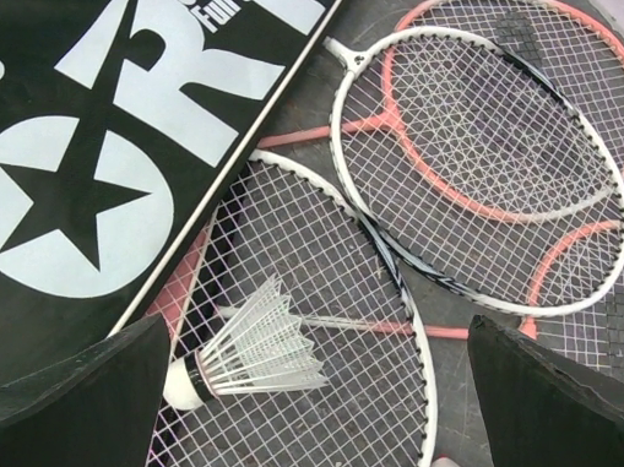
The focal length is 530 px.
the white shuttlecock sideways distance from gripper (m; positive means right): -0.032
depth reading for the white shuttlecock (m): 0.258
